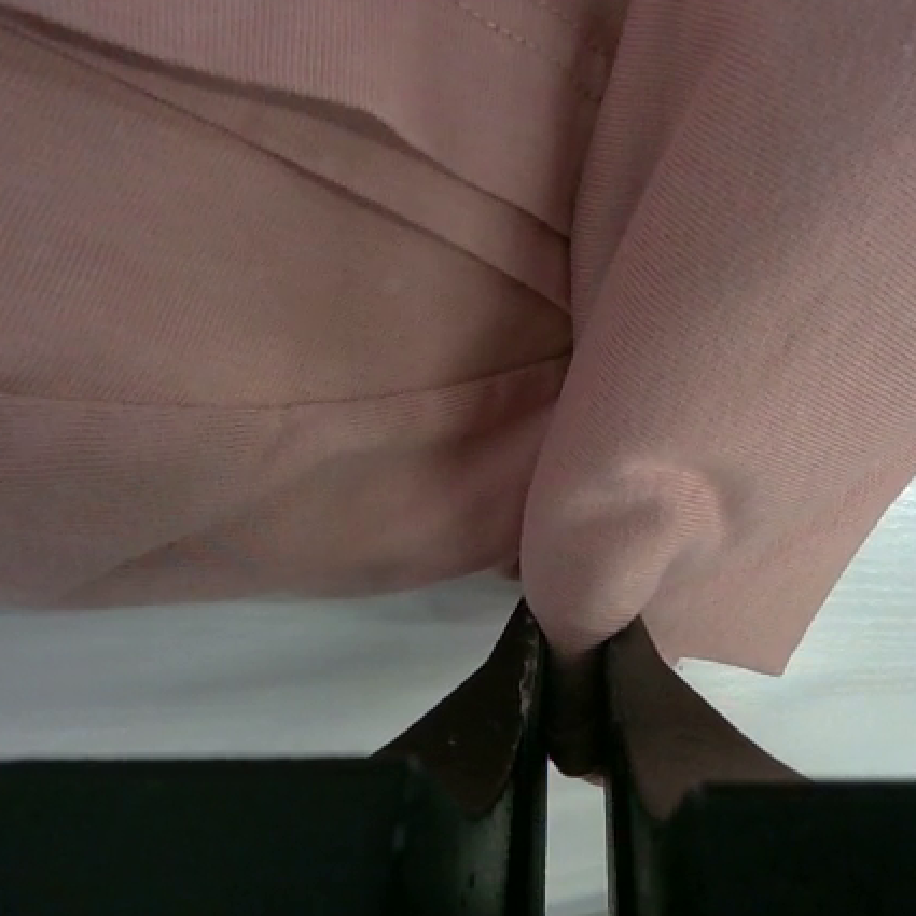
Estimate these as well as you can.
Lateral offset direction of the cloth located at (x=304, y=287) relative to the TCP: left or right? From what I can see, left.
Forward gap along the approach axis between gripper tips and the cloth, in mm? Approx. 20 millimeters.
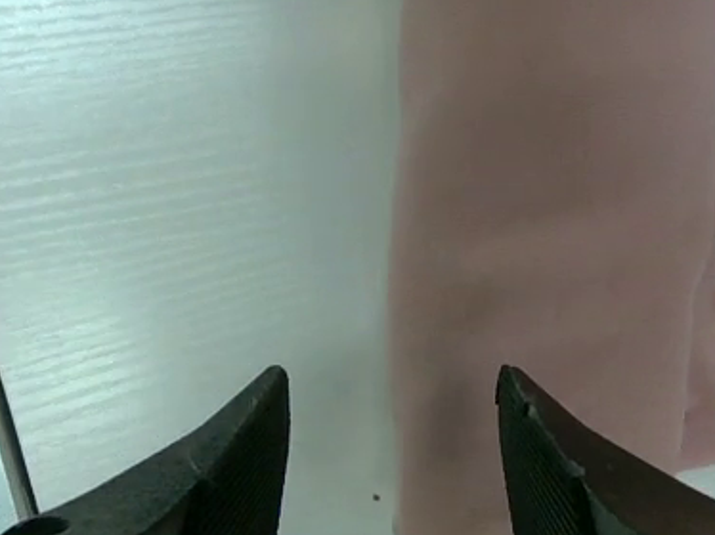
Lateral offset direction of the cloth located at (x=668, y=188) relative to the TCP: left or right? From what I can see, right.
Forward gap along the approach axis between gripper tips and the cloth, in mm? Approx. 60 millimeters.
